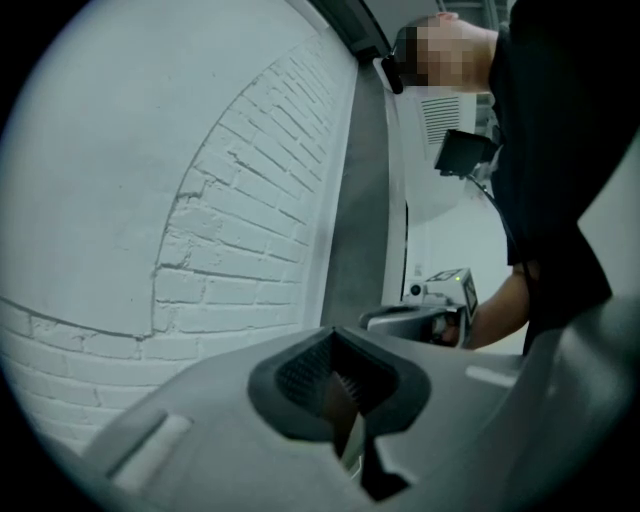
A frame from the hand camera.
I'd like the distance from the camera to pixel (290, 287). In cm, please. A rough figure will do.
44
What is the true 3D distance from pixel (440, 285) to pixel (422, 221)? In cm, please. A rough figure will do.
291
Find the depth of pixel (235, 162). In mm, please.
284
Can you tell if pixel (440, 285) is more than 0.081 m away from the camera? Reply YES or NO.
YES
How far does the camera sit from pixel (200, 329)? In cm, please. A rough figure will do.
24
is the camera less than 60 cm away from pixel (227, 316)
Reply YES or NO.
YES
